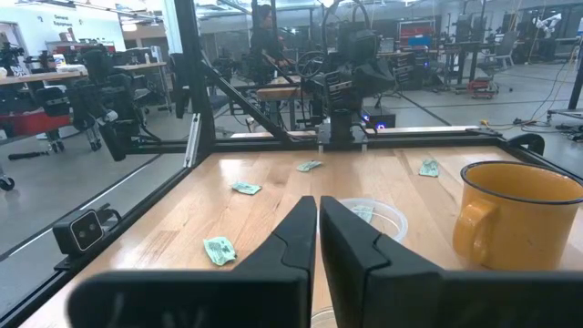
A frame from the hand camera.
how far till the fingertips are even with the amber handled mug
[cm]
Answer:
About 15.7 centimeters
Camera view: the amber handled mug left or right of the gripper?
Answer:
Right
